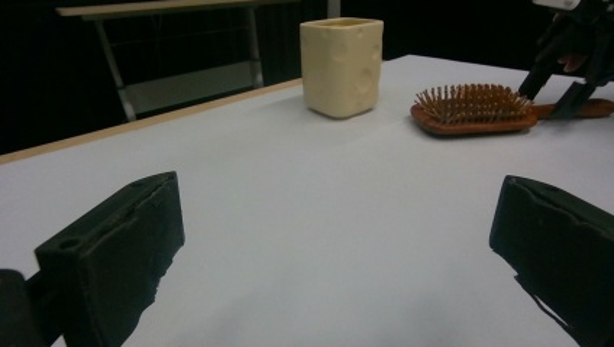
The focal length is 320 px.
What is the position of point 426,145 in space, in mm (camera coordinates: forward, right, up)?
(338, 128, 31)

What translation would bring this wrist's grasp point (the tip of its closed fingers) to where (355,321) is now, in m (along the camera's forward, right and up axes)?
(0.055, 0.016, -0.077)

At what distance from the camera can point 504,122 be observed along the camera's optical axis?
1.134 feet

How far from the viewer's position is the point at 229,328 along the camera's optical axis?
0.166m

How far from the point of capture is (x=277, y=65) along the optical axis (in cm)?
234.3

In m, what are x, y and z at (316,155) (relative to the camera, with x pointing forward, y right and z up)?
(0.328, 0.010, 0.019)

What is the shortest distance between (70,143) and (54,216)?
0.209 metres

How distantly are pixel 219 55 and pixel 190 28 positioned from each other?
0.765 ft

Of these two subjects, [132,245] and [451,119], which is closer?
[132,245]

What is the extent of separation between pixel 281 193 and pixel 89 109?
171.0 cm

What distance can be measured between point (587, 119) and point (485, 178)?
217 mm

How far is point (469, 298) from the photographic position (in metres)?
0.175

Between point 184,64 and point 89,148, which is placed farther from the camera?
point 184,64

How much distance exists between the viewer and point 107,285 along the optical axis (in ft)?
0.199

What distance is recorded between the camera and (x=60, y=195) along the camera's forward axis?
0.284 m

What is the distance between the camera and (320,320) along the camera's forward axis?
16.8cm

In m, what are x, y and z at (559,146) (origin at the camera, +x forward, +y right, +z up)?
(0.319, 0.259, 0.028)

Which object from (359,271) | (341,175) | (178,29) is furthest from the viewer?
(178,29)

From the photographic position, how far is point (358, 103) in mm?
403

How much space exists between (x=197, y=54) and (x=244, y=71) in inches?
12.38

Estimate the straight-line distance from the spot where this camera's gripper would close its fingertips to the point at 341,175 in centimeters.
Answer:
18.2

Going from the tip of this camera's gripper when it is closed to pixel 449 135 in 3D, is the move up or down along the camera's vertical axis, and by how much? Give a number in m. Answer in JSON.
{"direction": "up", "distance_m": 0.046}

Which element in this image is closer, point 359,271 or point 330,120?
point 359,271

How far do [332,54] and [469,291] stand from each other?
283mm

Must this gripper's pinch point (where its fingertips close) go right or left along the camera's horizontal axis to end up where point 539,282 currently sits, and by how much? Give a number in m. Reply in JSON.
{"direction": "right", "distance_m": 0.047}

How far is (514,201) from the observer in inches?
3.26

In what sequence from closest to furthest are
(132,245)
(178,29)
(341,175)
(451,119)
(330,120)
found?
(132,245) → (341,175) → (451,119) → (330,120) → (178,29)
